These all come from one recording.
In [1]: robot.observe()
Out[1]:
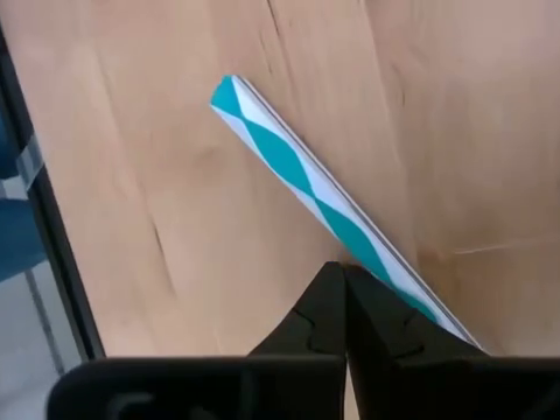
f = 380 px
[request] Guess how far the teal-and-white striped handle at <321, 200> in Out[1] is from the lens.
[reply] 3.8 inches.
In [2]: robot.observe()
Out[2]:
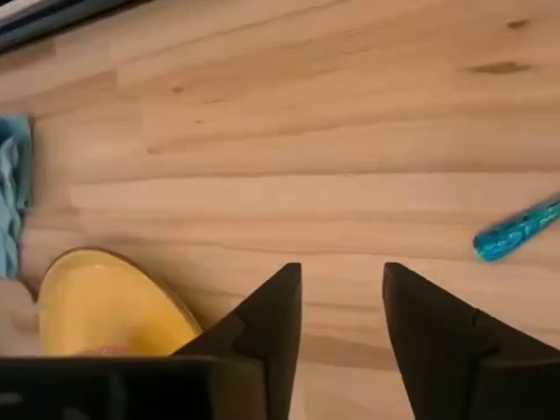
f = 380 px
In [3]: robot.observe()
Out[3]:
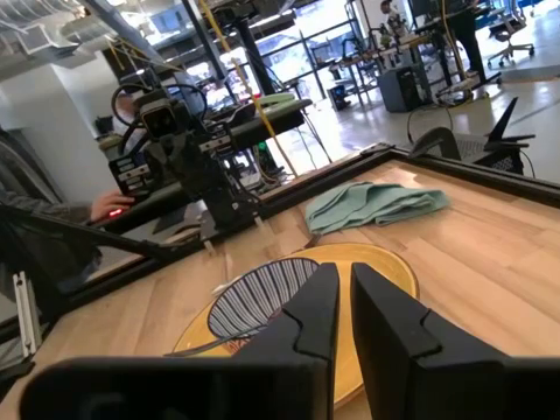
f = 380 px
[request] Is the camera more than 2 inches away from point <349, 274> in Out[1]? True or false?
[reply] True.
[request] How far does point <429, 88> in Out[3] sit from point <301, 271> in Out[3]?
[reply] 193.0 inches.
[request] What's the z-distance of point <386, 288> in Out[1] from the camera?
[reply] 3.3 inches.
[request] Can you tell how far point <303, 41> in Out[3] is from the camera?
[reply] 188.4 inches.
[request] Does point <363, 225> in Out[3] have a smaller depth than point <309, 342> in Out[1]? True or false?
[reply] False.
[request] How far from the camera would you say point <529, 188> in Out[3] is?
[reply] 17.4 inches.
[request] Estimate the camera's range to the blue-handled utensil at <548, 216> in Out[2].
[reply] 7.0 inches.
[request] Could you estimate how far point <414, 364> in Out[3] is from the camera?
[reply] 2.4 inches.
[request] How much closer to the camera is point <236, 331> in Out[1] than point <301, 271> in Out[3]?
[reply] 10.9 inches.
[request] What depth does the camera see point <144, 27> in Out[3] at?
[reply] 183.6 inches.
